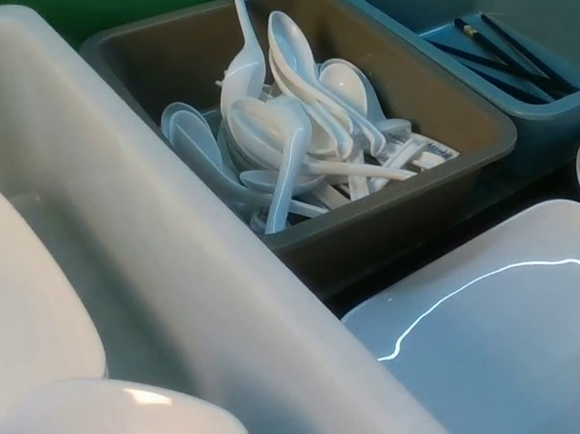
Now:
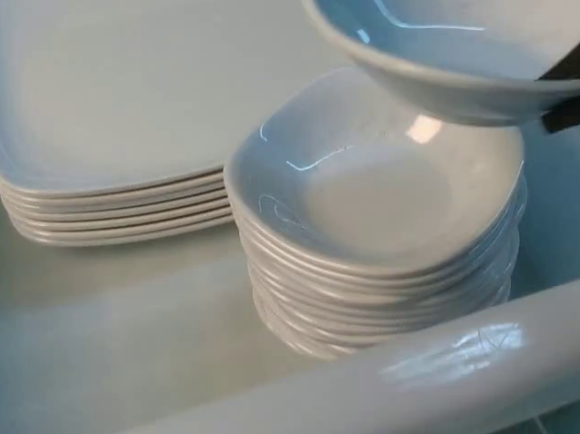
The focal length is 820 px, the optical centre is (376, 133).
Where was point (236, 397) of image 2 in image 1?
out of view
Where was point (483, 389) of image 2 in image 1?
out of view
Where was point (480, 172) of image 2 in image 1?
out of view
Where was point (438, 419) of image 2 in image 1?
out of view
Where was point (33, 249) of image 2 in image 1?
out of view
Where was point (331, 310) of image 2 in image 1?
out of view
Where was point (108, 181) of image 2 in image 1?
out of view
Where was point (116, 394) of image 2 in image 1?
out of view
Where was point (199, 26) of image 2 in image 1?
out of view
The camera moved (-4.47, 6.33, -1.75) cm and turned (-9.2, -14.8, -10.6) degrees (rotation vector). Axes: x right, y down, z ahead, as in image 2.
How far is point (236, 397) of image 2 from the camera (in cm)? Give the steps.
In image 1: out of view, so can't triangulate
Depth by eye ≈ 27.1 cm
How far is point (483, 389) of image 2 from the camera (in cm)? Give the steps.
In image 1: out of view, so can't triangulate
Depth by eye ≈ 27.6 cm
